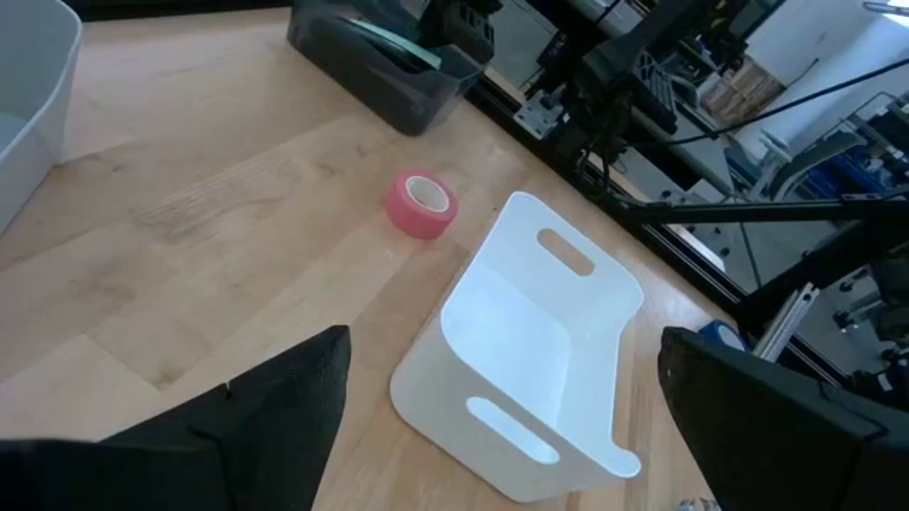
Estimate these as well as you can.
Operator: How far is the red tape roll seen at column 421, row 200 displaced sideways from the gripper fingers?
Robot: Should be 0.044 metres left.
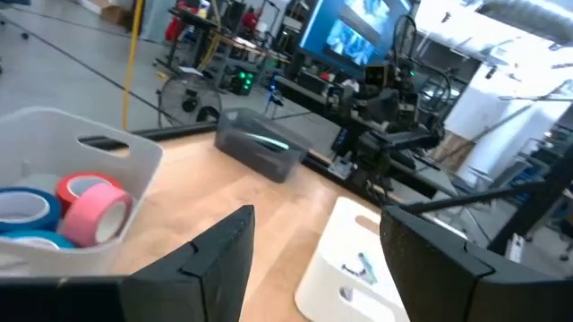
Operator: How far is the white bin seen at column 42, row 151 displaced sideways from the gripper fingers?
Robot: Should be 0.289 metres left.
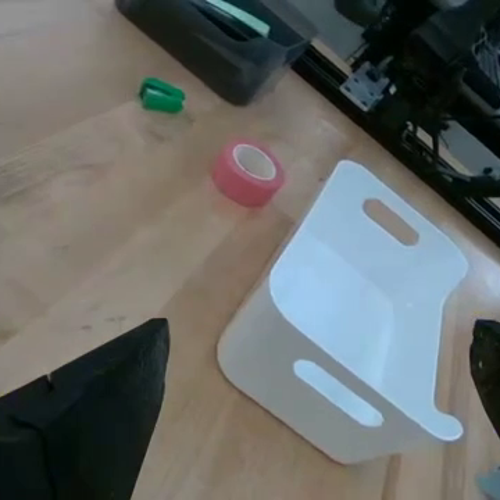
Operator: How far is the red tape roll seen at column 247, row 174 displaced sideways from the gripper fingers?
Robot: Should be 0.033 metres left.
